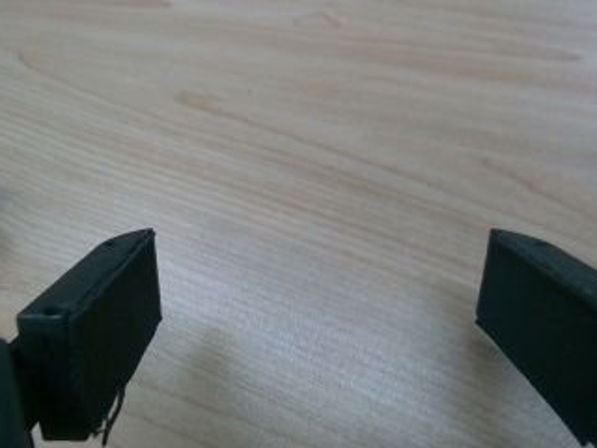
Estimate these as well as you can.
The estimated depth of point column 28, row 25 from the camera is 19.6 centimeters.
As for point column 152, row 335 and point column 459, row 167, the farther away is point column 459, row 167.
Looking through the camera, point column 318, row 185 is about 13.6 centimeters away.
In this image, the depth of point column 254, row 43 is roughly 17.3 centimeters.
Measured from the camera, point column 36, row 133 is 16.0 centimeters away.
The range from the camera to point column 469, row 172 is 13.3 centimeters.
